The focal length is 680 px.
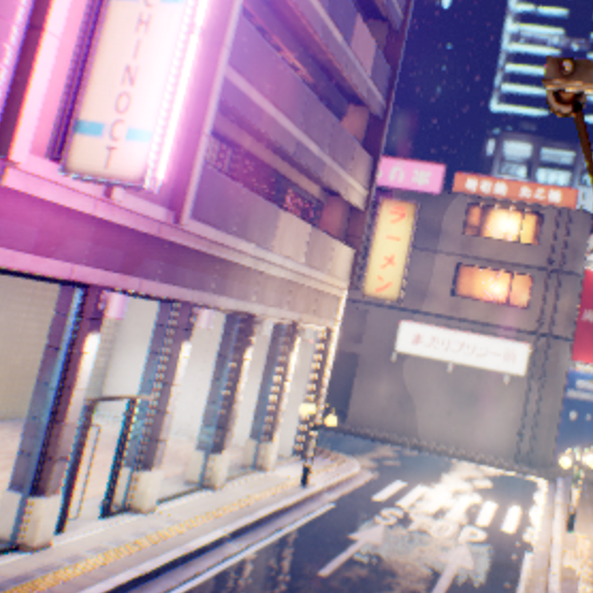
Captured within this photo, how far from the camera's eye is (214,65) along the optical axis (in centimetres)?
1329

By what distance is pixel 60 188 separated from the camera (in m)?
10.7

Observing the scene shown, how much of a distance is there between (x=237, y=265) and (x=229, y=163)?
3.17 metres

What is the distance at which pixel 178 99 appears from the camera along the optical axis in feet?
32.4

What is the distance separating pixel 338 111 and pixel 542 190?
486 inches

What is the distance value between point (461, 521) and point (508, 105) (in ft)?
161

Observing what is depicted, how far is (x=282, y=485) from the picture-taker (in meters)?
18.6

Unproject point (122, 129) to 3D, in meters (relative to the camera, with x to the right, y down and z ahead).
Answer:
(-2.28, -2.34, 9.99)

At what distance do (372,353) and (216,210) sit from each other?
1942cm

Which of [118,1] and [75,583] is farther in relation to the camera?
[75,583]

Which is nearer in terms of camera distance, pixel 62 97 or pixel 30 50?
pixel 30 50

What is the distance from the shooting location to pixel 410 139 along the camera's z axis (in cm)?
6213

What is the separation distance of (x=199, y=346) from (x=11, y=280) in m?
6.15

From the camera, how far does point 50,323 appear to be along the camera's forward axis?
22.4 m

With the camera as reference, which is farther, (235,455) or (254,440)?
(235,455)

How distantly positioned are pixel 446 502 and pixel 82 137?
49.8 ft

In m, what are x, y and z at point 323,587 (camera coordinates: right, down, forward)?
(0.59, 5.09, 12.48)

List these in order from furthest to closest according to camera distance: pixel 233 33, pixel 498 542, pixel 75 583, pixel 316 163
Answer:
pixel 316 163
pixel 498 542
pixel 233 33
pixel 75 583

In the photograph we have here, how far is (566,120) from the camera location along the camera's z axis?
5672cm

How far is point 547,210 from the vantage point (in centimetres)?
3005

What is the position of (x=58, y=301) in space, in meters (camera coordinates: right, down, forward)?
(-6.81, 0.07, 22.50)

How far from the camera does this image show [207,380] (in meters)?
24.1

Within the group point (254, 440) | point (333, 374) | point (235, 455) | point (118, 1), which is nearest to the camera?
point (118, 1)
